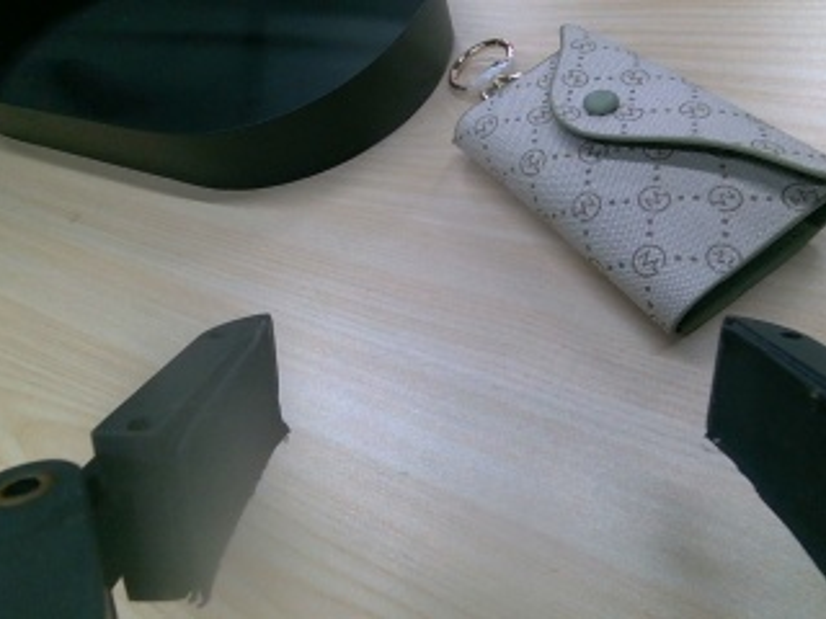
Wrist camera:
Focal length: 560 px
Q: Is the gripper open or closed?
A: The gripper is open, with its two fingers spread apart.
Q: What's the minimum gripper opening that fits around the key pouch @ [656, 181] in centimeters? Leave out the unit.
A: 6.0
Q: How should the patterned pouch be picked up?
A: Grip its sides gently, keeping the flap closed.
Q: Find the depth of the key pouch @ [656, 181]. Give it in centimeters. Leave out the unit.
A: 15.4
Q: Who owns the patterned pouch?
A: I can't tell from the photo who owns it.
